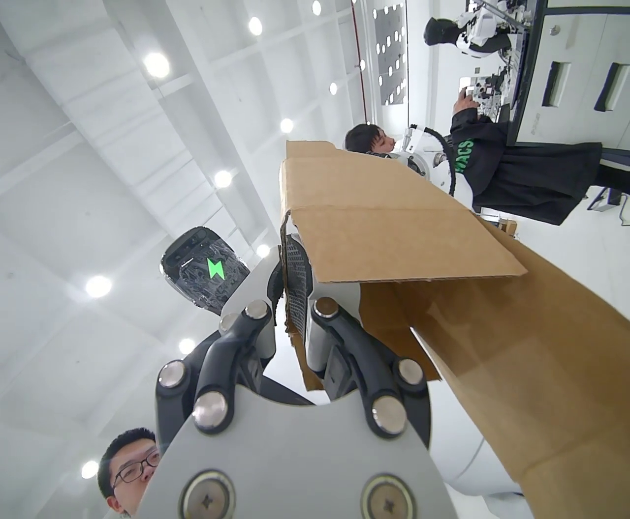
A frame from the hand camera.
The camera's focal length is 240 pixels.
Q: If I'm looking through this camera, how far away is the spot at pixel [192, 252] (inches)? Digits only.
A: 20.7
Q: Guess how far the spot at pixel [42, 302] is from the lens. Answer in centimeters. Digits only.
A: 218.2
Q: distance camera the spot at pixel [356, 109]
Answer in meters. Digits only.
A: 6.028
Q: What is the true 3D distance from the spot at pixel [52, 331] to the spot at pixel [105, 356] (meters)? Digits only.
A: 0.628
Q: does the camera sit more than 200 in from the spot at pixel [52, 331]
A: No
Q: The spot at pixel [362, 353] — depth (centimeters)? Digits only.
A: 7.4
